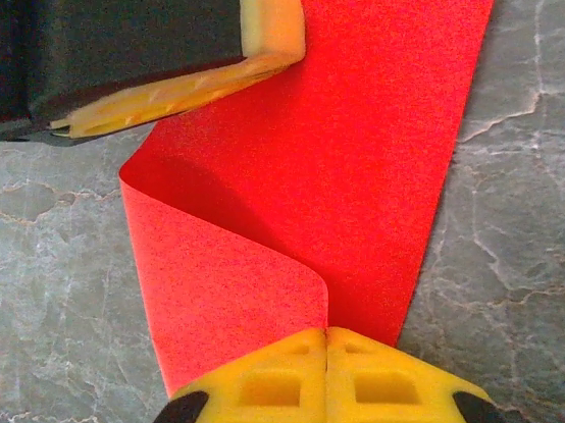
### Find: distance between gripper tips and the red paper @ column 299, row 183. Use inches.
approx 1.6 in

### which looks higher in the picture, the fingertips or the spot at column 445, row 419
the fingertips

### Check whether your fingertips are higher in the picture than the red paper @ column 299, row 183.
no

